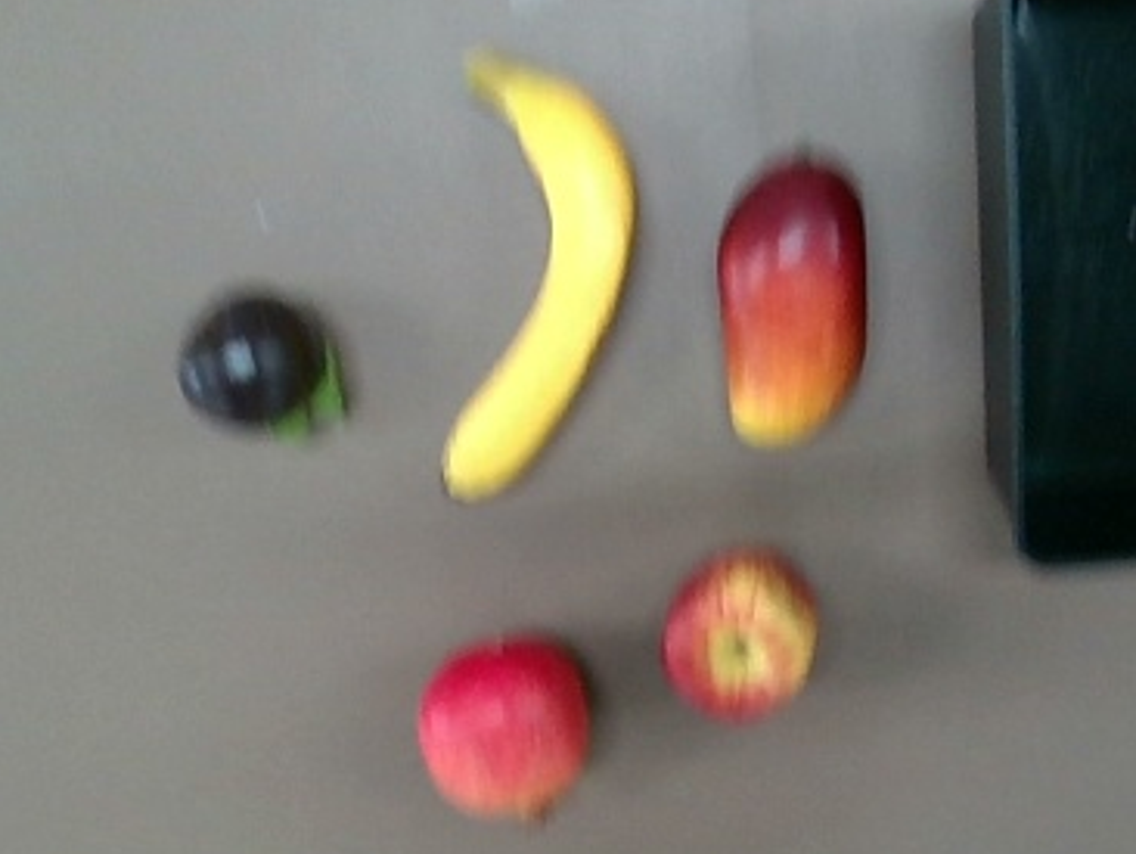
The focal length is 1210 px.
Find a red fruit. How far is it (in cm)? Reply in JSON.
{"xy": [793, 243], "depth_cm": 48.1}
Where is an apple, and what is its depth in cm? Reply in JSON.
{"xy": [743, 610], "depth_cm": 51.8}
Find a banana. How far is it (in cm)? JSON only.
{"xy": [572, 144], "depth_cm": 49.9}
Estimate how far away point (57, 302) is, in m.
0.546
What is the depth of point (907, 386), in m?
0.548
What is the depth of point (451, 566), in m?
0.572
